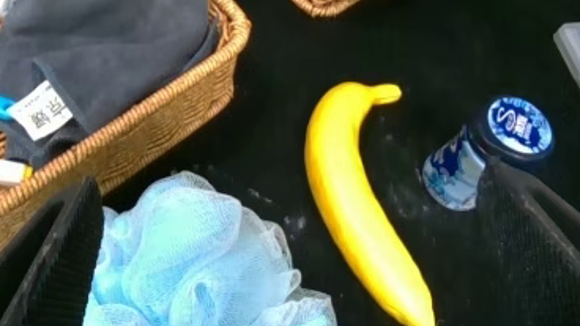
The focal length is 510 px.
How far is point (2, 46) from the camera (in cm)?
33.4
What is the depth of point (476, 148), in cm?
31.1
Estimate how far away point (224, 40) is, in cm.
31.6
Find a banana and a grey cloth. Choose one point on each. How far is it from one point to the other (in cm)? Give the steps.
Banana: at (361, 230), depth ≈ 31.8 cm
Grey cloth: at (106, 32), depth ≈ 31.8 cm
Offset across the image ≈ 20.2 cm
Depth offset = 31.8 - 31.8 = 0.0 cm
Distance = √(offset across the image² + depth offset²) = √(20.2² + 0.0²) = 20.2 cm
